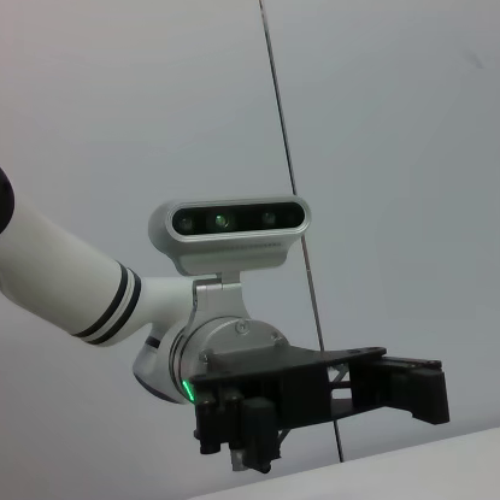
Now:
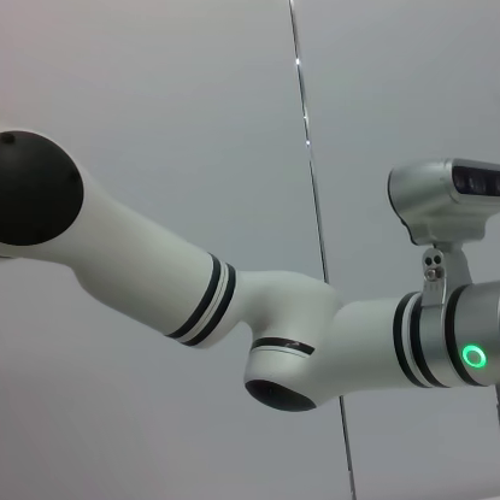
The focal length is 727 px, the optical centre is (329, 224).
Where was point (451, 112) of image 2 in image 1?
[417, 66]
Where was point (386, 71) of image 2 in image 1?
[351, 28]
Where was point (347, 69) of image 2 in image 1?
[313, 28]
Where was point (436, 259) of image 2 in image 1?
moved
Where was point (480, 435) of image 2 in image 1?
[456, 376]
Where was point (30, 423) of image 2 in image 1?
[26, 387]
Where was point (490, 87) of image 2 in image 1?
[456, 39]
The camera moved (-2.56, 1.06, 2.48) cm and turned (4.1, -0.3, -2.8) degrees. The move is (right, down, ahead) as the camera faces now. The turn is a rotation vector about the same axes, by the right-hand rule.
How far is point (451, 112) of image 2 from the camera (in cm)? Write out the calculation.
Same point in image 1: (417, 66)
Lens distortion: small
Without the rotation = (417, 66) rotated by (-4.1, 0.3, 2.8) degrees = (426, 124)
Shift in x = 426 - 451 = -25 px
Pixels from centre = 426 - 329 = 97 px
Depth = (focal length * move right - pixels from centre * move ahead) / shift = (727 * (-2.56) - 97 * 2.48) / (-25) = (-1861.12 - 240.56) / (-25) = -2101.68 / (-25) = 84.1 cm
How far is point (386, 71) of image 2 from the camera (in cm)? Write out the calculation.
Same point in image 1: (351, 28)
Lens distortion: small
Without the rotation = (351, 28) rotated by (-4.1, 0.3, 2.8) degrees = (363, 84)
Shift in x = 363 - 386 = -23 px
Pixels from centre = 363 - 329 = 34 px
Depth = (focal length * move right - pixels from centre * move ahead) / shift = (727 * (-2.56) - 34 * 2.48) / (-23) = (-1861.12 - 84.32) / (-23) = -1945.44 / (-23) = 84.6 cm
